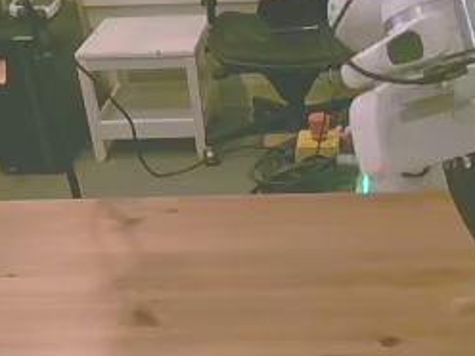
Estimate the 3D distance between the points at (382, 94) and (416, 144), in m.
0.050
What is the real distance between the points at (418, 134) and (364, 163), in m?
0.048
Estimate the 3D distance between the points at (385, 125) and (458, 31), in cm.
9.4
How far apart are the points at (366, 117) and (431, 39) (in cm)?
8.0
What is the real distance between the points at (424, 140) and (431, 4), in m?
0.106
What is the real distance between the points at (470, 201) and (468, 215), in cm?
1.5
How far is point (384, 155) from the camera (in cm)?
58.8
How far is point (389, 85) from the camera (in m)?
0.585
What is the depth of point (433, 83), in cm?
60.8
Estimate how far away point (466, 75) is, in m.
0.624
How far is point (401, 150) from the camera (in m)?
0.595
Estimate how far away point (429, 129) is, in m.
0.607
